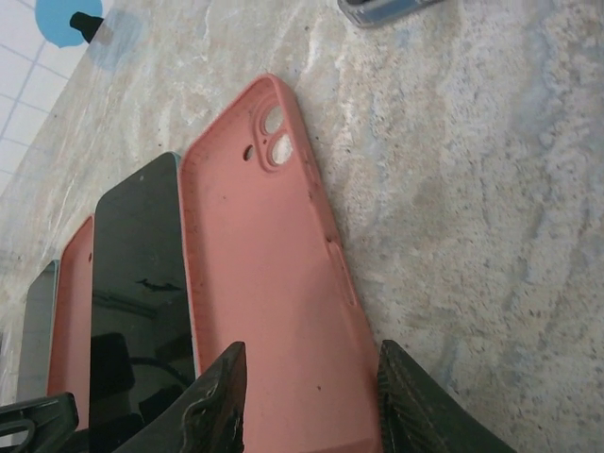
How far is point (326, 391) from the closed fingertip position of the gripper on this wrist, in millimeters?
25

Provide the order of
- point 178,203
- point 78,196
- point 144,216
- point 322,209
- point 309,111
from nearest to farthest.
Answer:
point 322,209
point 309,111
point 178,203
point 144,216
point 78,196

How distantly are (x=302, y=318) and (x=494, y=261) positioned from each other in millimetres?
63

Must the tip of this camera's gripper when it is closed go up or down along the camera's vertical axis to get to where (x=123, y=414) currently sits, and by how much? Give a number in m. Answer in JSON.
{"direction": "down", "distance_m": 0.056}

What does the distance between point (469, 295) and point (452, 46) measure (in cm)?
7.6

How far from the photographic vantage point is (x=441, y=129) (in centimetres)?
11.0

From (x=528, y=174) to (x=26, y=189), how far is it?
581mm

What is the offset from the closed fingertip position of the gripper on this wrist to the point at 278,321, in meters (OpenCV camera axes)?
(-0.012, -0.001, 0.037)

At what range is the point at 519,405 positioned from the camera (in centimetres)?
8.2

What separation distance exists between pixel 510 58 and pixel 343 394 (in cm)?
10.7

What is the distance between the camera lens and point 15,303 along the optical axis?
15.33 inches

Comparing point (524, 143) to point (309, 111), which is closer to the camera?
point (524, 143)

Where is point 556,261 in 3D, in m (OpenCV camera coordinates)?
(0.058, 0.008, 0.084)

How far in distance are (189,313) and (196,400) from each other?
10.1 centimetres

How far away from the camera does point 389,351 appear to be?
0.278 feet

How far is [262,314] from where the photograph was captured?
0.452ft

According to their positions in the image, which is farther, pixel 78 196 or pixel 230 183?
pixel 78 196

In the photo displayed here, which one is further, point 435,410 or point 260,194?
point 260,194

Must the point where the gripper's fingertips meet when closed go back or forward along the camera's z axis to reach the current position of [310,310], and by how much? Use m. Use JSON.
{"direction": "forward", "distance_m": 0.029}

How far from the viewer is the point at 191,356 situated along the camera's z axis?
154 mm

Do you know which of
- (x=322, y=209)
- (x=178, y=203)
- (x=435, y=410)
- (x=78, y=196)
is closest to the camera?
(x=435, y=410)

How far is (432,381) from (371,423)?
0.040 meters

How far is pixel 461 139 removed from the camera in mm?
106

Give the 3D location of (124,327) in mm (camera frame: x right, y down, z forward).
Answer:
(-97, 54, 195)

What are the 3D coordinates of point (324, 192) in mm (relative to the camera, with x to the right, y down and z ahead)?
(7, -12, 133)

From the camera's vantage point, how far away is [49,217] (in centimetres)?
37.7

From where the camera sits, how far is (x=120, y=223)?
0.224 metres
